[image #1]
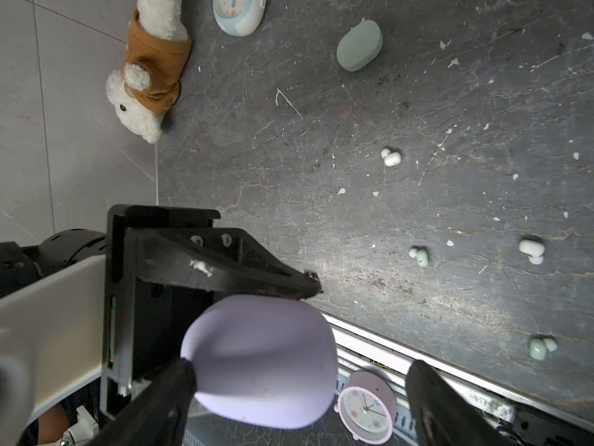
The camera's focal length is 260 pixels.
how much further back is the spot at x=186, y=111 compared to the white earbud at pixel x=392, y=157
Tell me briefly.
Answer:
8.6 in more distance.
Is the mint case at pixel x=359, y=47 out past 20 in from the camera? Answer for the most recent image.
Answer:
No
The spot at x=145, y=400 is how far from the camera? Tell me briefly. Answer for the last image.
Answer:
About 2.8 in from the camera.
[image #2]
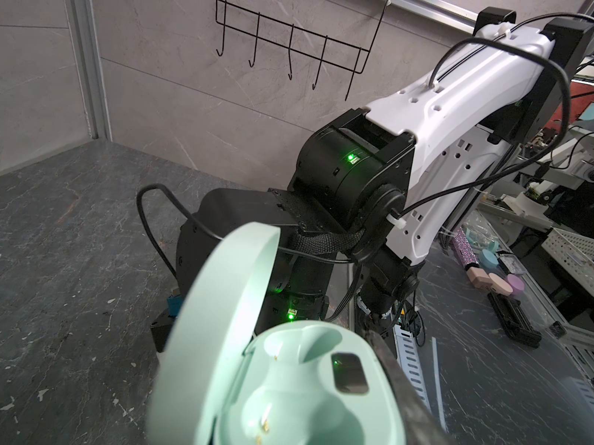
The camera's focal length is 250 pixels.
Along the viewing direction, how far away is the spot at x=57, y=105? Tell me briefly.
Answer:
Around 23.8 in.
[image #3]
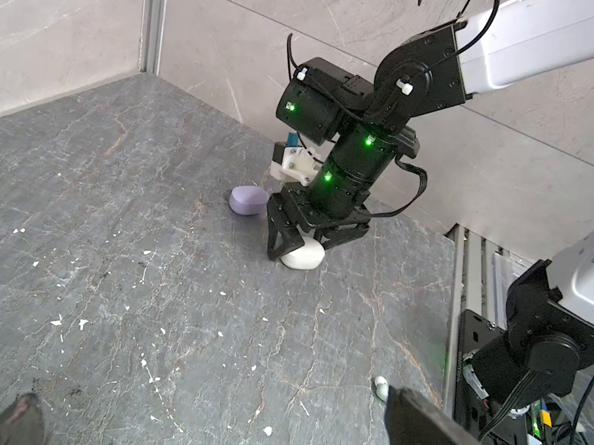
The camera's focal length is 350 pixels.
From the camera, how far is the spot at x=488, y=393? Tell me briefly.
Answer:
Approximately 17.5 in.
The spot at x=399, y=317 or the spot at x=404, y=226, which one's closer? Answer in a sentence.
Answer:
The nearer one is the spot at x=399, y=317.
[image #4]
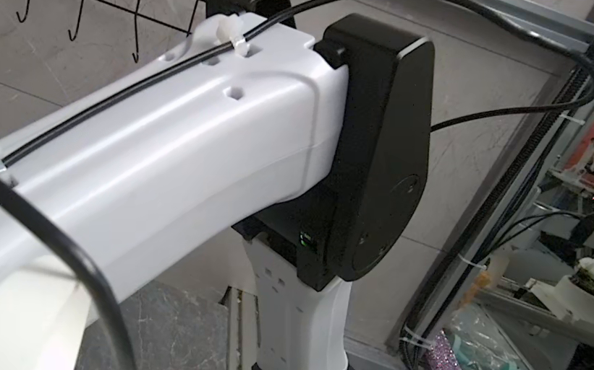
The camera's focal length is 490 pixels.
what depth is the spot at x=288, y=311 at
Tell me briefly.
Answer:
12.9 in, roughly.
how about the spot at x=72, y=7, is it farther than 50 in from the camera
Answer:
No
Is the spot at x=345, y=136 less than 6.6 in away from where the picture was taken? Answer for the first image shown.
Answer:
No
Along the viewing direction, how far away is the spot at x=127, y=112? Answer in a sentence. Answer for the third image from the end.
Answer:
It's about 27.8 in away.
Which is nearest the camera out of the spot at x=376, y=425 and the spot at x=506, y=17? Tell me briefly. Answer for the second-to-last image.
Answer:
The spot at x=506, y=17, it seems.
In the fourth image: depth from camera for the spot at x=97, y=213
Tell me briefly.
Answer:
Close to 5.0 in.
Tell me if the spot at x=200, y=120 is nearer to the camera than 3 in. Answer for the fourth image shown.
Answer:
No
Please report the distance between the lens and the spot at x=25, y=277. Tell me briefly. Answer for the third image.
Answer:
About 12.6 in from the camera.
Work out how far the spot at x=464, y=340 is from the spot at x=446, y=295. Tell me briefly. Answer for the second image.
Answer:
Estimated: 4.1 in.
